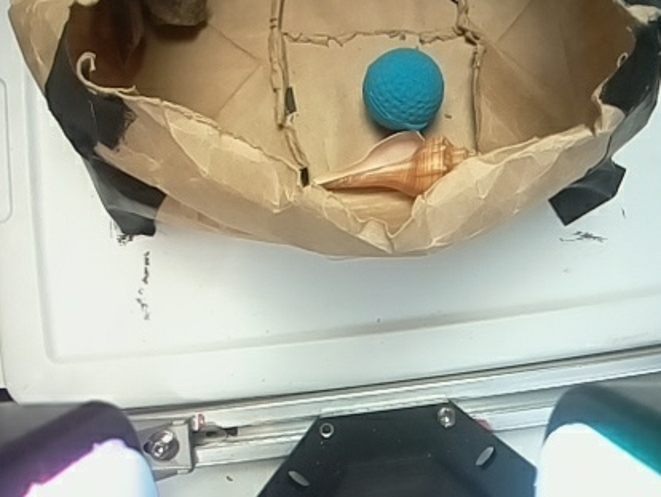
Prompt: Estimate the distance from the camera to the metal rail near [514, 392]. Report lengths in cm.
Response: Around 27.5 cm.

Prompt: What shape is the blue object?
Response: The blue object is round like a ball.

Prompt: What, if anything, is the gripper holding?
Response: The gripper isn't holding anything.

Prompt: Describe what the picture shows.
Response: A brown paper container with black tape on its sides holds a textured blue ball and an orange-brown seashell, resting on a white surface with a metal rail and parts of a gripper in front.

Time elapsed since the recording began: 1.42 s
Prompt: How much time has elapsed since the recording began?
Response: 1.42 s have elapsed since the recording began.

